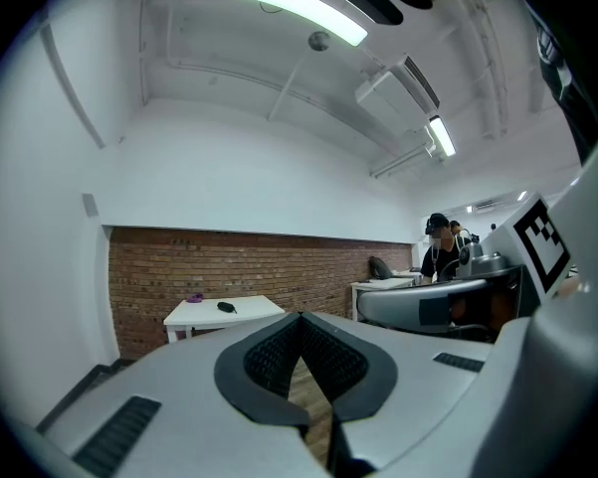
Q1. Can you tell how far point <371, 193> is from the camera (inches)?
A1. Depth: 109.0 in.

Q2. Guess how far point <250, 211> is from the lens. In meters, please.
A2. The camera is 1.536 m from point <250, 211>.

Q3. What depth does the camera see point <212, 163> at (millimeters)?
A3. Around 1392 mm.

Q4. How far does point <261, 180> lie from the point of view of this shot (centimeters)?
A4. It's about 165.4 cm away.

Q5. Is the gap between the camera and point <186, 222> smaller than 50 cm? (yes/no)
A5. no

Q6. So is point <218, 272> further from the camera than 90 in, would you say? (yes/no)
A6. no

